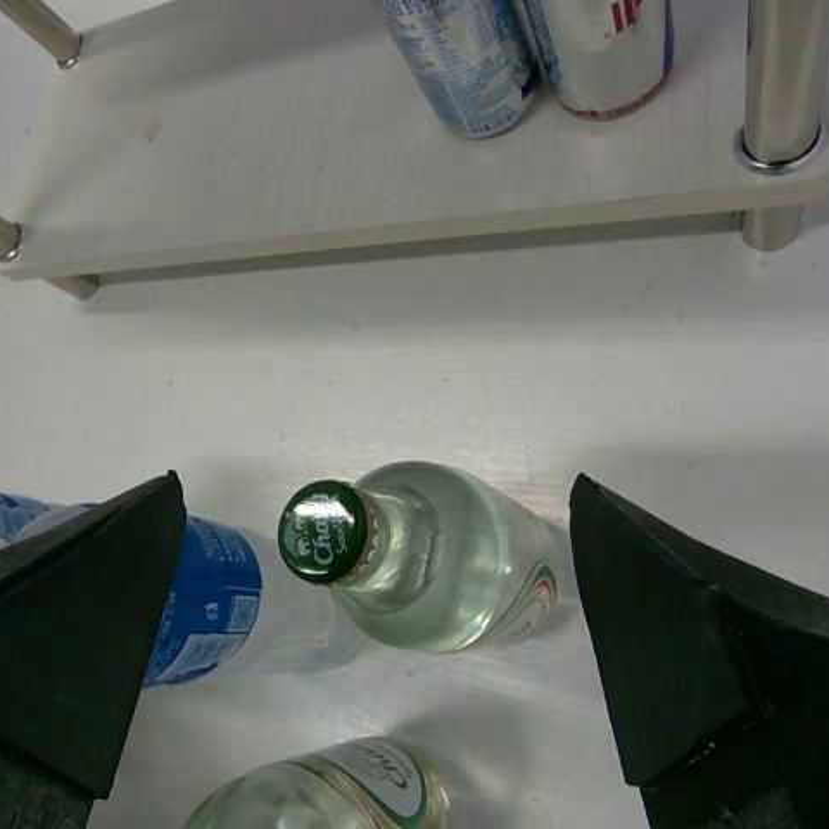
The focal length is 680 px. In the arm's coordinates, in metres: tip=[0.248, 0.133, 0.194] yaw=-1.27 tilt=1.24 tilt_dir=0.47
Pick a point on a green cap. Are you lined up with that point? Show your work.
Green cap: pixel (323, 522)
Where the gripper would land if it went straight down: (489, 539)
Offset right in the image ~ -0.024 m
Offset up in the image ~ -0.001 m
Image right, in the arm's axes = (cos(yaw), sin(yaw)) = (cos(-1.27), sin(-1.27)) = (0.296, -0.955)
Image up, in the arm's axes = (-sin(yaw), cos(yaw)) = (0.955, 0.296)
Move = offset right * image right + offset up * image up = -0.024 * (0.296, -0.955) + (-0.001) * (0.955, 0.296) = (-0.008, 0.023) m
New position = tip + move = (0.248, 0.133) + (-0.008, 0.023) = (0.240, 0.156) m
Length of the move = sqrt((-0.008)**2 + 0.023**2) = 0.024 m
Lined up (within 0.02 m)? 0.024 >= 0.02, so no
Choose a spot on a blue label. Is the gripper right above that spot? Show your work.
Blue label: pixel (213, 605)
Where the gripper would land if it went straight down: (489, 539)
Offset right in the image ~ -0.098 m
Offset up in the image ~ -0.019 m
Image right, in the arm's axes = (cos(yaw), sin(yaw)) = (cos(-1.27), sin(-1.27)) = (0.296, -0.955)
Image up, in the arm's axes = (-sin(yaw), cos(yaw)) = (0.955, 0.296)
Move = offset right * image right + offset up * image up = -0.098 * (0.296, -0.955) + (-0.019) * (0.955, 0.296) = (-0.047, 0.088) m
New position = tip + move = (0.248, 0.133) + (-0.047, 0.088) = (0.201, 0.221) m
Length of the move = sqrt((-0.047)**2 + 0.088**2) = 0.100 m
Lined up (within 0.02 m)? 0.100 >= 0.02, so no
